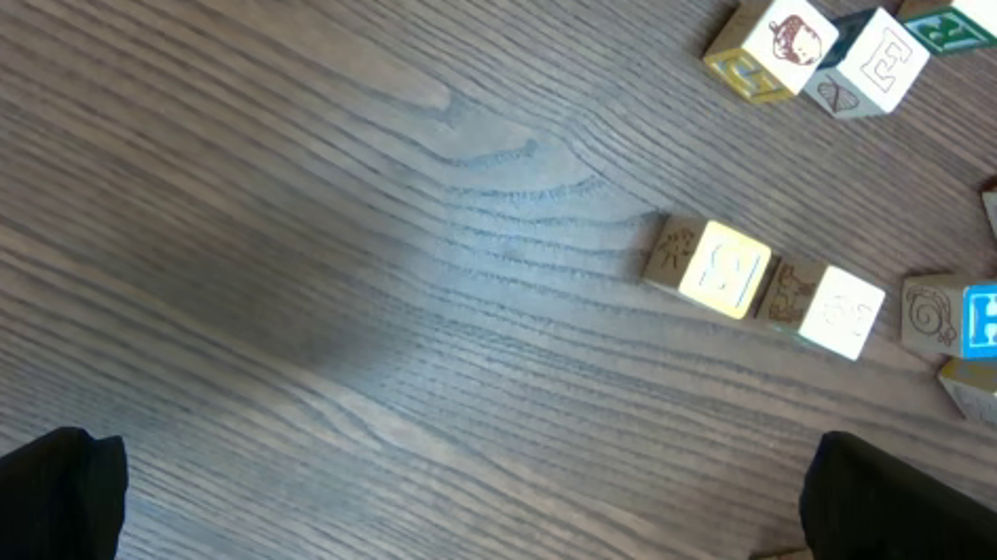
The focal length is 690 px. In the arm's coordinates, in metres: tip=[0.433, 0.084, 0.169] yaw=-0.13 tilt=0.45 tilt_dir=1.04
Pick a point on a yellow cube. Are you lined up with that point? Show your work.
Yellow cube: at (710, 265)
Going straight down, the gripper lands at: (352, 293)
Gap right in the picture: about 0.134 m
Gap up in the picture: about 0.012 m
Picture right, in the arm's axes = (cos(yaw), sin(yaw)) = (cos(-0.13), sin(-0.13)) = (0.992, -0.130)
Picture up, in the arm's axes = (-sin(yaw), cos(yaw)) = (0.130, 0.992)
Move = gap right * picture right + gap up * picture up = 0.134 * (0.992, -0.130) + 0.012 * (0.130, 0.992) = (0.134, -0.006) m
Target = tip + move = (0.433, 0.084) + (0.134, -0.006) = (0.567, 0.078) m
Length of the move = sqrt(0.134^2 + (-0.006)^2) = 0.134 m
Lined up (within 0.02 m)? 0.134 >= 0.02, so no
